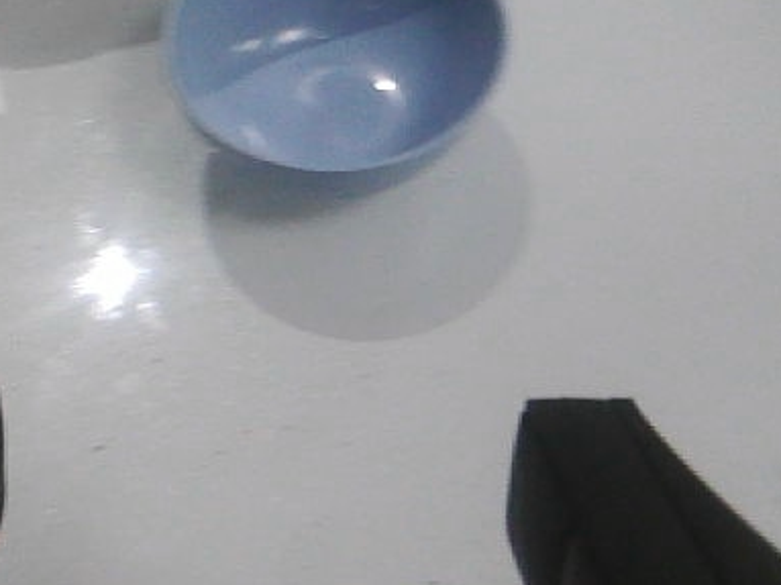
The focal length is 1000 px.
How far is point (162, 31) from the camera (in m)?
0.468
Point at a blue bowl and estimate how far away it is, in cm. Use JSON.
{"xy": [335, 43], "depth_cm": 44.8}
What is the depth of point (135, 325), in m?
0.388
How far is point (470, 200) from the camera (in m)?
0.413
